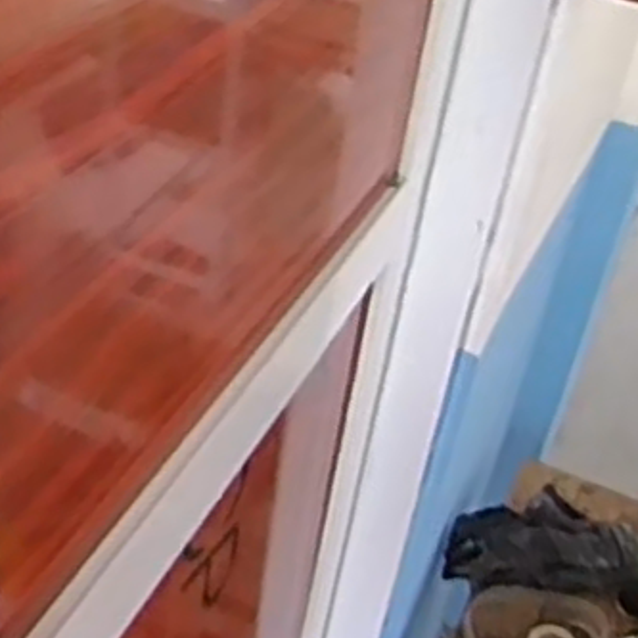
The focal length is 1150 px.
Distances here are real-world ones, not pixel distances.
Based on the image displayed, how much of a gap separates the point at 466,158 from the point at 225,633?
4.696 ft

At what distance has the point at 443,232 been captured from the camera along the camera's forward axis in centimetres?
113.6

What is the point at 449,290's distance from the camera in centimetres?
120.2

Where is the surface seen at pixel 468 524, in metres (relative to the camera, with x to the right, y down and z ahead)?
(0.217, 0.300, 1.706)

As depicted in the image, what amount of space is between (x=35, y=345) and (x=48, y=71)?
0.450 ft

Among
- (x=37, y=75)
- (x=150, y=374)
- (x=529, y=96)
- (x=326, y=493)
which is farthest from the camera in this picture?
(x=326, y=493)

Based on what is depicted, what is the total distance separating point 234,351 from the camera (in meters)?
0.812

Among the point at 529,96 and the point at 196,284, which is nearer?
the point at 196,284

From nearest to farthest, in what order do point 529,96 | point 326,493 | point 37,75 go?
point 37,75 → point 529,96 → point 326,493

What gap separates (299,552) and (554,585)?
1.470 feet

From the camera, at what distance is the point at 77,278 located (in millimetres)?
562

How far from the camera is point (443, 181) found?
1101 millimetres

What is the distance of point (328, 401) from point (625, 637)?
664mm

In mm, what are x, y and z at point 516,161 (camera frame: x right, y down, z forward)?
(188, -151, 1122)

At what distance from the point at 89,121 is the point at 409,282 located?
2.239 ft

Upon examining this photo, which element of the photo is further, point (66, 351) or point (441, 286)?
point (441, 286)

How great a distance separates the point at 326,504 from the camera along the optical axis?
1.319 meters

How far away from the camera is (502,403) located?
208.7 cm

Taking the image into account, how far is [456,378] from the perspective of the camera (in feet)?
4.292

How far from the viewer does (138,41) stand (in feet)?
1.738

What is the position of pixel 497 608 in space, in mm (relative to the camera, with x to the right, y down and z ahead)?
(243, 398, 1611)

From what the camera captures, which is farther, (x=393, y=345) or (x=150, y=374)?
(x=393, y=345)

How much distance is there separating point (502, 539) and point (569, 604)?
12.8 centimetres
